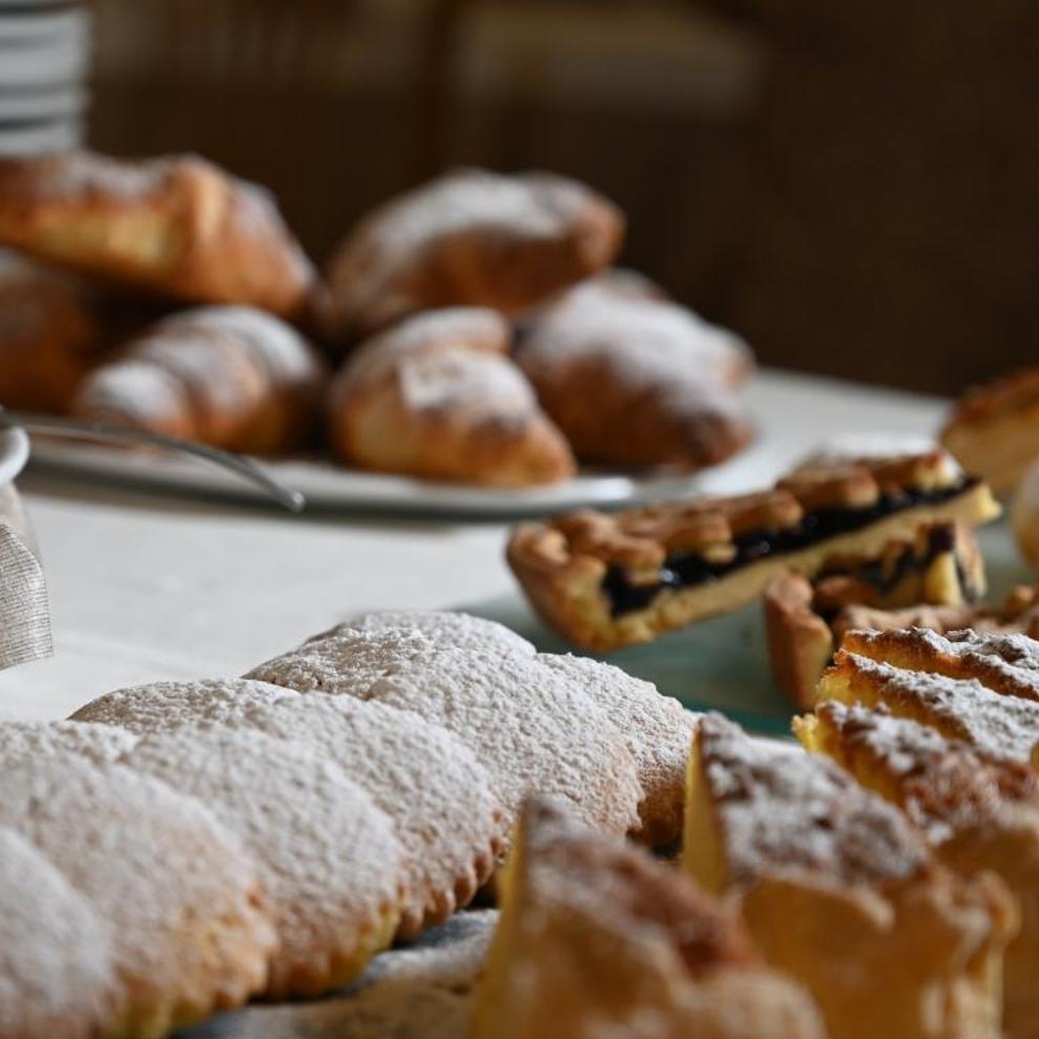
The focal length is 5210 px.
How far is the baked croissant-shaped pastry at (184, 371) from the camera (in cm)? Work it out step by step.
Edges: (83, 378), (314, 429)
Actual size: about 7.1 cm
Size in pixels = sqrt((314 - 83)^2 + (429 - 378)^2) = 237 px
Depth = focal length * actual size / size in pixels = 5210 * 7.1 / 237 = 156.1 cm
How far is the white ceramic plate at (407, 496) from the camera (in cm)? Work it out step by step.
Edges: (32, 460), (689, 496)
Actual size: about 19.4 cm
Size in pixels = sqrt((689 - 32)^2 + (496 - 460)^2) = 658 px
Depth = focal length * actual size / size in pixels = 5210 * 19.4 / 658 = 153.6 cm
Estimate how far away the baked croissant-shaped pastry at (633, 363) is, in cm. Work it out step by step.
Edges: (516, 360), (752, 360)
Actual size: about 7.2 cm
Size in pixels = 752 - 516 = 236 px
Depth = focal length * actual size / size in pixels = 5210 * 7.2 / 236 = 158.9 cm
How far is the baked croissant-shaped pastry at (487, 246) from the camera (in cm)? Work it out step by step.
Edges: (324, 275), (624, 225)
Actual size: about 9.4 cm
Size in pixels = sqrt((624 - 324)^2 + (275 - 225)^2) = 304 px
Depth = focal length * actual size / size in pixels = 5210 * 9.4 / 304 = 161.1 cm
